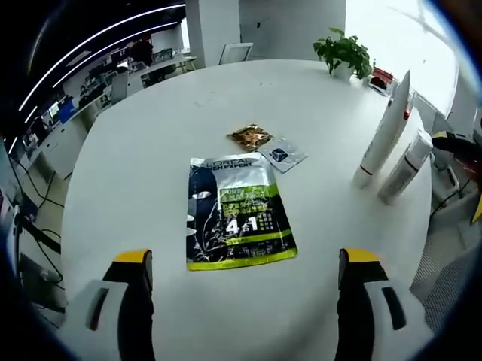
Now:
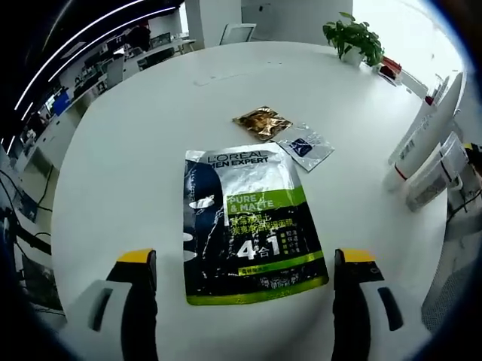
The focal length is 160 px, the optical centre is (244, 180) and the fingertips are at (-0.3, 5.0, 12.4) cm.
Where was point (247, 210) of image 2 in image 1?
[234, 199]
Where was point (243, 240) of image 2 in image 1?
[230, 220]
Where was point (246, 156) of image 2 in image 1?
[235, 162]
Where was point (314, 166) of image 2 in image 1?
[288, 169]
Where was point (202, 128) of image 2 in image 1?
[203, 142]
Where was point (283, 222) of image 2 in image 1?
[260, 207]
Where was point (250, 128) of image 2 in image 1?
[240, 142]
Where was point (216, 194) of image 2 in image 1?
[212, 188]
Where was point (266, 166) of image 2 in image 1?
[250, 169]
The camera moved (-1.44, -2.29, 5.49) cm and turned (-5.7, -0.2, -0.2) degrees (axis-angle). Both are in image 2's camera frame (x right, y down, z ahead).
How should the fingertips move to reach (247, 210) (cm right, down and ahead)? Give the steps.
Match in image 1: (234, 199)
Lens distortion: small
Corrected for the turn = (234, 199) rotated by (5.7, 0.2, 0.2) degrees = (235, 183)
Disparity in y = 183 − 210 = -27 px
Pixels from centre = 183 − 180 = 3 px
Depth = (focal length × move down − pixels from centre × move ahead) ÷ disparity = (160 × (-2.29) − 3 × 5.49) ÷ (-27) = (-366.4 − 16.47) ÷ (-27) = -382.87 ÷ (-27) = 14.2 cm
Right of the camera = (x − centre x) × depth ÷ focal length = (247 − 244) × 14.2 ÷ 160 = 0.3 cm
Down from the camera = (y − centre y) × depth ÷ focal length = (210 − 180) × 14.2 ÷ 160 = 2.7 cm
From the fingertips = (right, down, depth) − fingertips = (0.3, 2.7, 14.2) − (-0.3, 5.0, 12.4) = (0.6, -2.3, 1.8) cm
Between the fingers? no
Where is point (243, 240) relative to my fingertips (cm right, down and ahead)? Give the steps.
Match in image 1: (230, 220)
Lens distortion: small
Corrected for the turn = (230, 220) rotated by (5.7, 0.2, 0.2) degrees = (231, 203)
Disparity in y = 203 − 240 = -37 px
Pixels from centre = 203 − 180 = 23 px
Depth = (focal length × move down − pixels from centre × move ahead) ÷ disparity = (160 × (-2.29) − 23 × 5.49) ÷ (-37) = (-366.4 − 126.27) ÷ (-37) = -492.67 ÷ (-37) = 13.3 cm
Right of the camera ≈ -0.2 cm
Down from the camera ≈ 5.3 cm
From the fingertips = (right, down, depth) − fingertips = (-0.2, 5.3, 13.3) − (-0.3, 5.0, 12.4) = (0.1, 0.3, 0.9) cm
Between the fingers? maybe
